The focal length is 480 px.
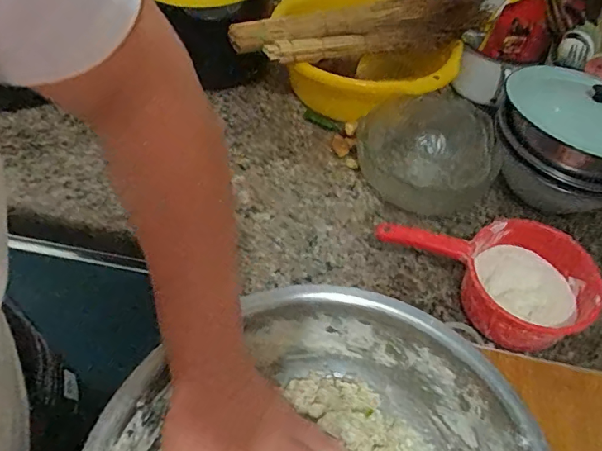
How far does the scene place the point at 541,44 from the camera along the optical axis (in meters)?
0.775

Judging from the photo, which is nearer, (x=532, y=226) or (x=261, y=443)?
(x=261, y=443)

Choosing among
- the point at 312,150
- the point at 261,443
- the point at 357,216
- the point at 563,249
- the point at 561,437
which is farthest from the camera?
the point at 312,150

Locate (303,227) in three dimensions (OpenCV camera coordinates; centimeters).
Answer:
(0.4, 0.3, 64.7)

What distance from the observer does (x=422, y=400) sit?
0.465 metres

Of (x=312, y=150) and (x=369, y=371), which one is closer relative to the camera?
(x=369, y=371)

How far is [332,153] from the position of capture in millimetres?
734

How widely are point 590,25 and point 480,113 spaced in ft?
0.754

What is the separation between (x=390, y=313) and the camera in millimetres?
444

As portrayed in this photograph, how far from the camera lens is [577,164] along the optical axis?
1.985 ft

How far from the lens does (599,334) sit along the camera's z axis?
0.563 metres

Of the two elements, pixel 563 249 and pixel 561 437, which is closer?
pixel 561 437

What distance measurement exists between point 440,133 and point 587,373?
0.390 metres

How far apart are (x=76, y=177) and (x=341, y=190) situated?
364mm

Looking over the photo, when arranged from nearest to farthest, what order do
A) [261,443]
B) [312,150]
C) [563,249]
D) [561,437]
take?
1. [261,443]
2. [561,437]
3. [563,249]
4. [312,150]

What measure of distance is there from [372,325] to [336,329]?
1.42 inches

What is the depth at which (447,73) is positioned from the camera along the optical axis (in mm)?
704

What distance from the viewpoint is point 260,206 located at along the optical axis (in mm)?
667

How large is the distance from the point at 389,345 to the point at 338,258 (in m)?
0.171

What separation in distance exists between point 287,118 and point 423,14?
277 mm

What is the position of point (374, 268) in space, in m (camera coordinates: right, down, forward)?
(0.093, 0.054, 0.607)

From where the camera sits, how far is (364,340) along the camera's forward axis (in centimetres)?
46.9

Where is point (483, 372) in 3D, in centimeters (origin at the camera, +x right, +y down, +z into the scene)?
(15.7, 12.6, 40.6)
